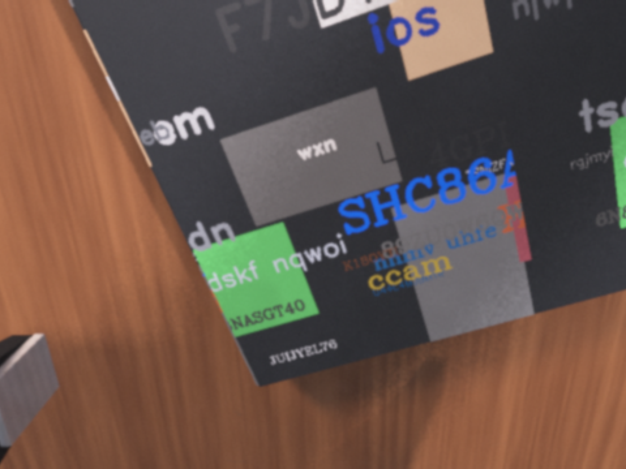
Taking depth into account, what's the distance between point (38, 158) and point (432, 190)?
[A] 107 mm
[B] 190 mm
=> A
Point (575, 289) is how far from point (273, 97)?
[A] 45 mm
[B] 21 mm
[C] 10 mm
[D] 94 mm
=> D
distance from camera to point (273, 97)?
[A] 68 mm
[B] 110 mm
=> B
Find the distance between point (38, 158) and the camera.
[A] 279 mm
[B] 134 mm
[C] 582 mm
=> B
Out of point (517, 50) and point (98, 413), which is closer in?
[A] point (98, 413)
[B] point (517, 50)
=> B
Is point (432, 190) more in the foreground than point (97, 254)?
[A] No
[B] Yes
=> B
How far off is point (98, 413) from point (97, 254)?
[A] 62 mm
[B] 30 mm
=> A
